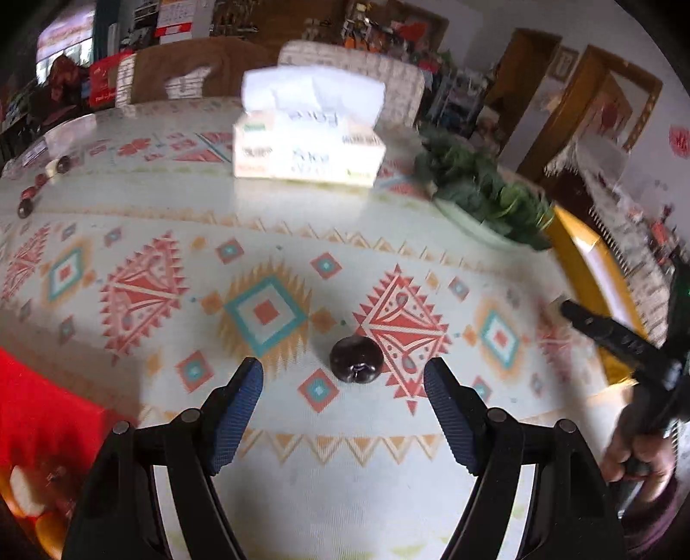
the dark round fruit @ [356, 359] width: 3.0 centimeters
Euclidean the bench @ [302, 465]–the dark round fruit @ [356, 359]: 6.5 centimeters
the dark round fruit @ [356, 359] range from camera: 13.2 centimeters
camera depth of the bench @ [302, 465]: 11.4 centimeters
